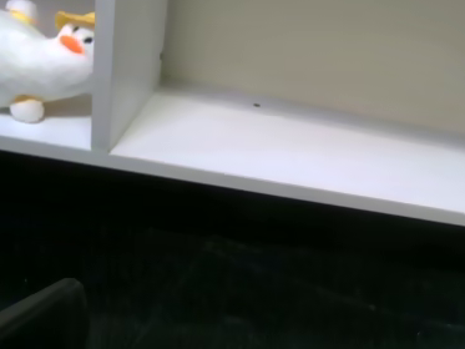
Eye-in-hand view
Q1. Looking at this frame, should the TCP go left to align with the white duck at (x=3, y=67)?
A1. yes

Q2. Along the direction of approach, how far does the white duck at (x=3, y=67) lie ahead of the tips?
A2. roughly 8.0 in

